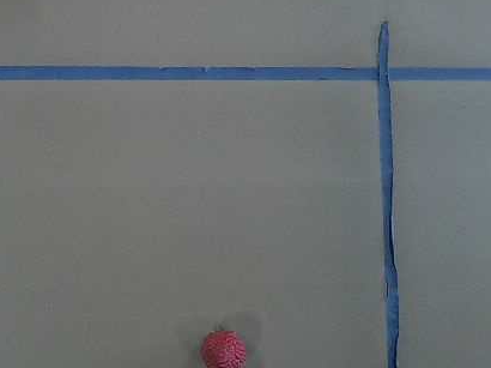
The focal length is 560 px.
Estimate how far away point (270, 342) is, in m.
0.401
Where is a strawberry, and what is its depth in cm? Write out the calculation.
Location: (224, 350)
Edges: (201, 352), (246, 352)
Span in the image = 246 - 201 = 45 px
True span ~ 3.0 cm
Distance from the camera = focal length * true span / span in the image = 560 * 3.0 / 45 = 37.3 cm
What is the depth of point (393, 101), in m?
0.416
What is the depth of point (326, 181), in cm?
40.8
